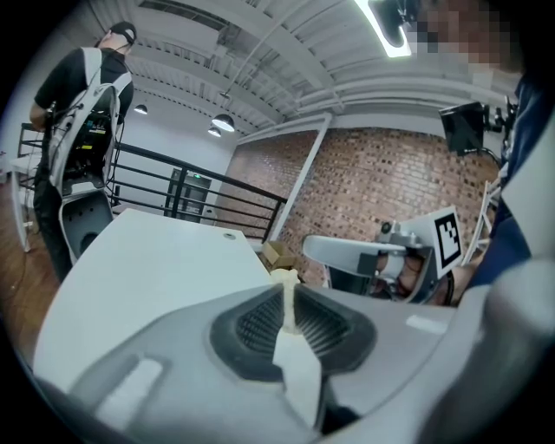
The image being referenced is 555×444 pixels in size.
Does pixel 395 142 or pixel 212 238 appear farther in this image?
pixel 395 142

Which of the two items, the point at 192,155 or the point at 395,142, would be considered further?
the point at 192,155

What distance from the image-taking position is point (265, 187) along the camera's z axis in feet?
9.40

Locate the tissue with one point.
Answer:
(285,282)

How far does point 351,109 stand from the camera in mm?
1502

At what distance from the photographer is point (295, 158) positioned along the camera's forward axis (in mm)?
2310

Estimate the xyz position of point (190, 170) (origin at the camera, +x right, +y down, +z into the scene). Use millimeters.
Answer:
(-1004, -549, 1205)

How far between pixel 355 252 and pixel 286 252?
201.0 cm

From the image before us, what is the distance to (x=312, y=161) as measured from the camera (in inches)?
77.32

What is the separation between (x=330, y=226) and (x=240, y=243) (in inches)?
49.53

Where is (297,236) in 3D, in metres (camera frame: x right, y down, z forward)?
(0.234, 0.237, 1.947)

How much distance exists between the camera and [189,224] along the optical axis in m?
0.55

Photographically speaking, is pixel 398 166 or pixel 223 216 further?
pixel 223 216

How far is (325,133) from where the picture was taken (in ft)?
6.04

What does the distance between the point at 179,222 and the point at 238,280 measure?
1.346 feet

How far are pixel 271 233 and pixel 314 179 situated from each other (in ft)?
3.82

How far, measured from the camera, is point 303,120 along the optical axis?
6.860ft

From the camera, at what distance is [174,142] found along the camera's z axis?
3.65 metres
